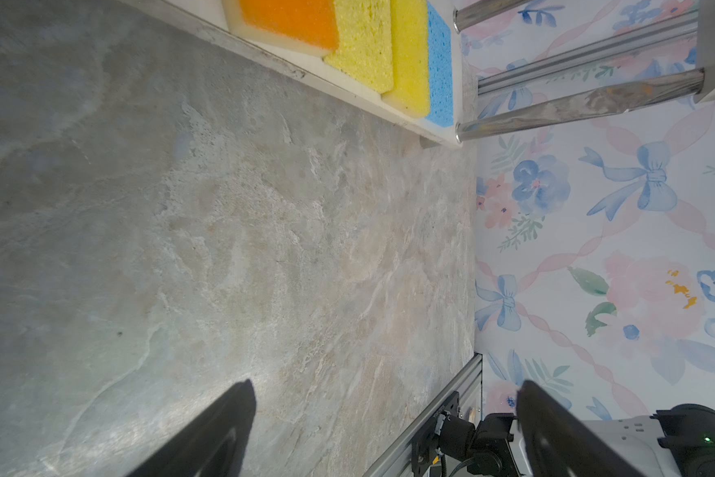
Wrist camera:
[INFO] lateral and vertical gripper move to the yellow sponge located at (362,5): 14 mm left; 146 mm up.
[INFO] Euclidean distance to the orange sponge located at (286,17) from fingertips: 194 mm.
